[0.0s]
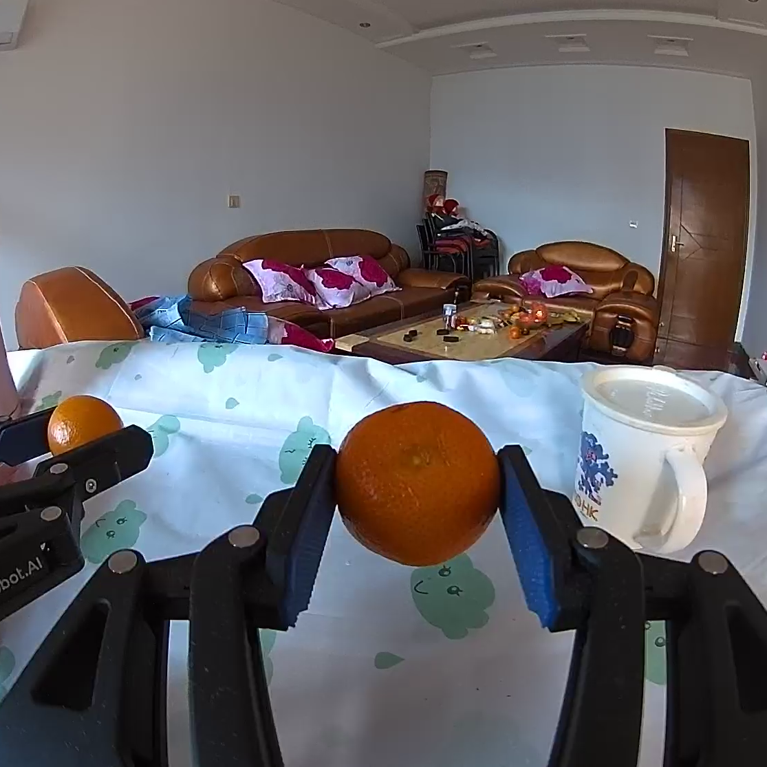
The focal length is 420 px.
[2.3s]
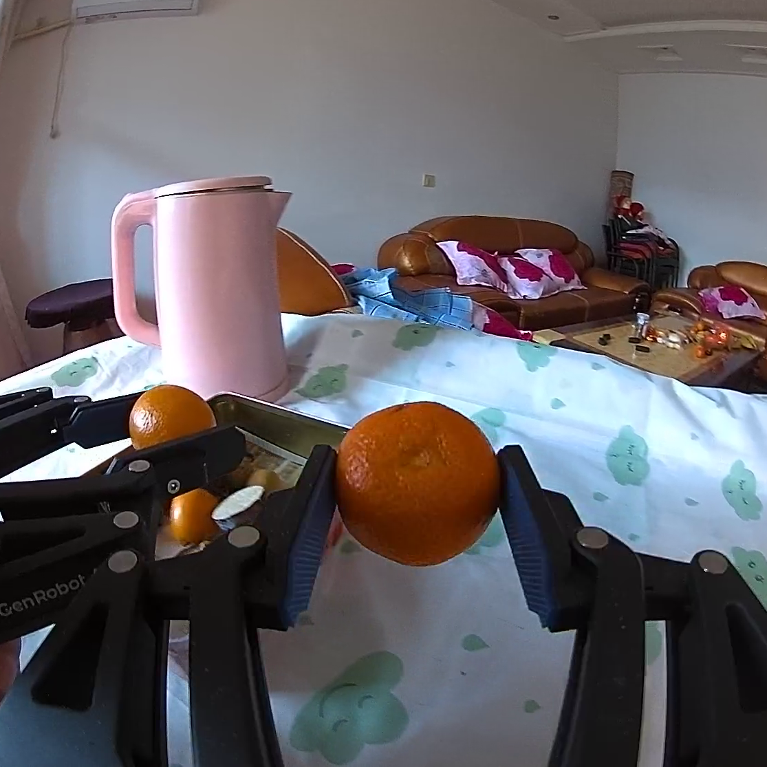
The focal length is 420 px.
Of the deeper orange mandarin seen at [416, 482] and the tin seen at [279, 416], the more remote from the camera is the tin.
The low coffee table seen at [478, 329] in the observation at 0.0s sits 1.931 metres from the camera.
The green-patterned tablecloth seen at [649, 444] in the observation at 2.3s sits 0.342 metres from the camera.
